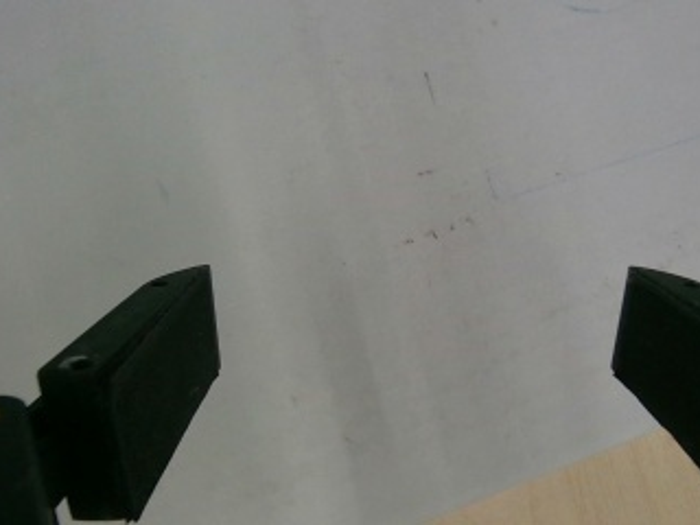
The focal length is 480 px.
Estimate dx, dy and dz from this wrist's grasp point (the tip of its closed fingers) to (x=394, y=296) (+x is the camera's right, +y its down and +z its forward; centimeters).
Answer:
(0.6, 0.8, 9.4)

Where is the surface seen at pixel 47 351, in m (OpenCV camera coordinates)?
(-0.121, 0.035, 0.194)

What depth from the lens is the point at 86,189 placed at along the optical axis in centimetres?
19.9

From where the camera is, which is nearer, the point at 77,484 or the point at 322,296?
the point at 77,484

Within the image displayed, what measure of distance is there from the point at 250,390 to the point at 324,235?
72 millimetres

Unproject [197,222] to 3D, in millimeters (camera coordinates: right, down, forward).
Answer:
(-63, -17, 202)

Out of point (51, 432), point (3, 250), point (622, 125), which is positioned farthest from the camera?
point (622, 125)

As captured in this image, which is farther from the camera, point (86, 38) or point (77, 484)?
point (86, 38)

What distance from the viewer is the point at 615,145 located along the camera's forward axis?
21.7 cm

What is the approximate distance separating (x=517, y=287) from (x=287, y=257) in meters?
0.102

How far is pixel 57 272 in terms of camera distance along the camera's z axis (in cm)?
19.7

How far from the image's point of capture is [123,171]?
7.91 inches

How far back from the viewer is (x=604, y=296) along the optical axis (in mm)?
212

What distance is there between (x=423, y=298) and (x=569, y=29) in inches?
5.75

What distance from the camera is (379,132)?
21.0 centimetres

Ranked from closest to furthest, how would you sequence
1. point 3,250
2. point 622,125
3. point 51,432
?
point 51,432, point 3,250, point 622,125

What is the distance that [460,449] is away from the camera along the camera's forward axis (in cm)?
20.3

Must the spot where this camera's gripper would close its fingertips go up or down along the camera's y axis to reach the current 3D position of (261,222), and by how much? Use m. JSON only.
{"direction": "up", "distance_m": 0.024}

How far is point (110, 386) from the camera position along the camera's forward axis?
63 mm

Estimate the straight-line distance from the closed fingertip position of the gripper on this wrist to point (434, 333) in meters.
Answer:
0.099

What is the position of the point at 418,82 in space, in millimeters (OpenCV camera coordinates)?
(31, -81, 212)

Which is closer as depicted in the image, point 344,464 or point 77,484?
point 77,484

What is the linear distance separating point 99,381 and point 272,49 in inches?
7.17

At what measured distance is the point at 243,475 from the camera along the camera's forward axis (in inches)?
7.74

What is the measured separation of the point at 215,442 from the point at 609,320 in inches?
7.10

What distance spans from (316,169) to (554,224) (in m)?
0.110

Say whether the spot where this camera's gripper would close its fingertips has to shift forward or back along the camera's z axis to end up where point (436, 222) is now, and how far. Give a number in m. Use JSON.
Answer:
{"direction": "forward", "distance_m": 0.097}
